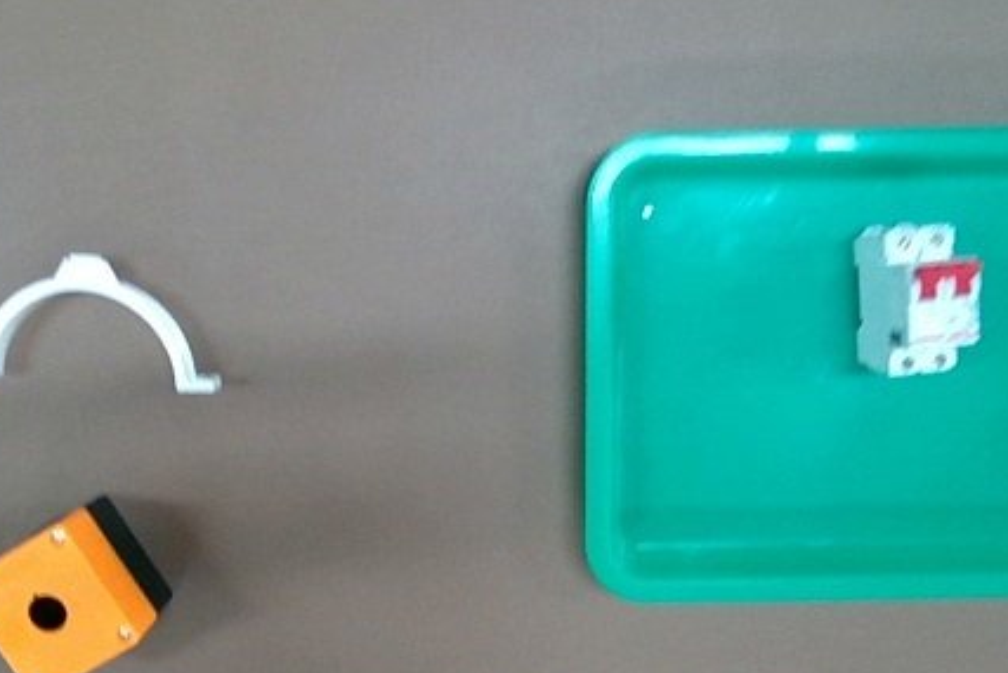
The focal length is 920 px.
1. Pulling the white-grey block circuit breaker toward the side edge of the photo it's farthest from: left or right?
left
2. Does nudging the white clip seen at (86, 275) on its right side, as the camera sees it, move it closer or farther, relative to the white-grey block circuit breaker?
farther
3. If x were measured rightward from the left edge, which of the green plastic tray seen at (763, 466) and the image centre would have the higher x, the object or the centre?
the object
